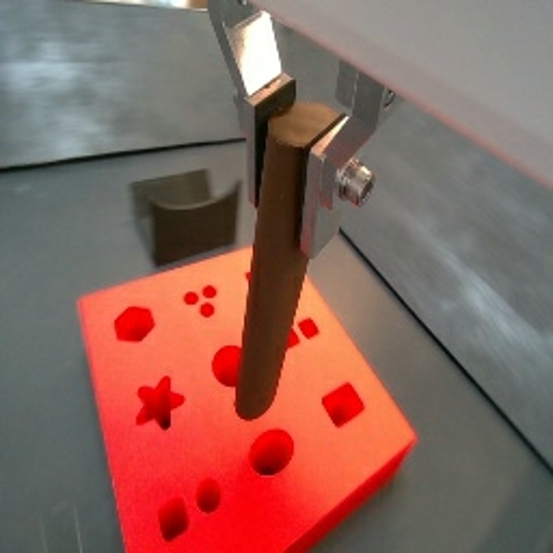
Input: Estimate the extra distance from the camera to the surface at (368, 508) compared with the surface at (255, 137). A rough figure will do. Say it as you would aloud.
Output: sixteen centimetres
Input: From where the camera sits, does the surface at (20, 55) lie nearer than the surface at (299, 348)?
Output: no
Input: how far apart the surface at (405, 234) and the surface at (368, 508)
A rough figure will do. Say it as you would aloud.
Output: thirty centimetres
